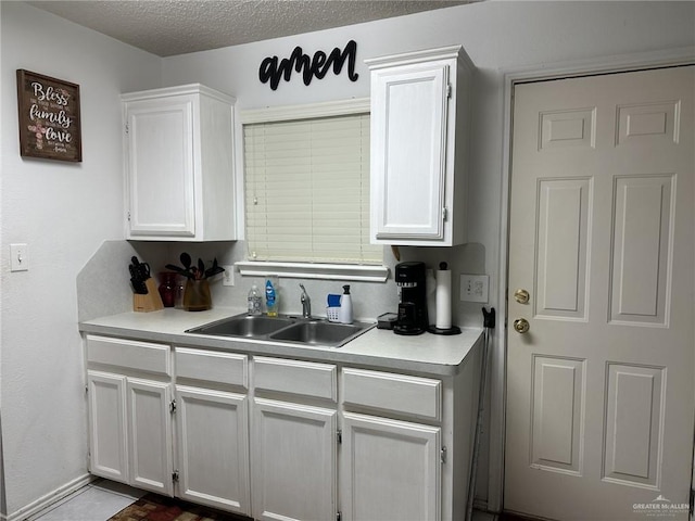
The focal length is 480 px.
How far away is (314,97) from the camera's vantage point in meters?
2.63

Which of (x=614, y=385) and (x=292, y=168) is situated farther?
(x=292, y=168)

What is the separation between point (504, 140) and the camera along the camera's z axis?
226cm

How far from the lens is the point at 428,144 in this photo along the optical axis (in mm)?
2074

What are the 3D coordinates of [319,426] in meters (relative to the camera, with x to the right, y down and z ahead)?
(-0.12, 0.70, 2.03)

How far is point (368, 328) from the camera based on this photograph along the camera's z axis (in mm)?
2387

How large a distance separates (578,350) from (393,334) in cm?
85

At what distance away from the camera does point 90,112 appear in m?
2.58

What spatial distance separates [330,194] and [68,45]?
5.08ft

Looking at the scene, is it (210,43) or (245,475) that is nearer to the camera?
(245,475)

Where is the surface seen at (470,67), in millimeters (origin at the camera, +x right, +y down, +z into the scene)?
(575, -899, 2227)

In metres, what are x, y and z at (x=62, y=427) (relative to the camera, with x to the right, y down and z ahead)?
(-1.48, 0.87, 2.48)

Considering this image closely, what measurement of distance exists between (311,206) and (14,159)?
1437 mm

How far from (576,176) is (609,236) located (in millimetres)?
303

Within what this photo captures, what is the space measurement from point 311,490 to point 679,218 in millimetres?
1944

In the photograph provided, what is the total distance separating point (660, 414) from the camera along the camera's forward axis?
2.07 metres

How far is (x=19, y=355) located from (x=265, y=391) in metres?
1.22

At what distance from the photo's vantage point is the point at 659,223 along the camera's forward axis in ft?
6.66

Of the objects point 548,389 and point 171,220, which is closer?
point 548,389

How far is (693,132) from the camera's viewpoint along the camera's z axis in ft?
6.41

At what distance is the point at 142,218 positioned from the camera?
9.02 feet
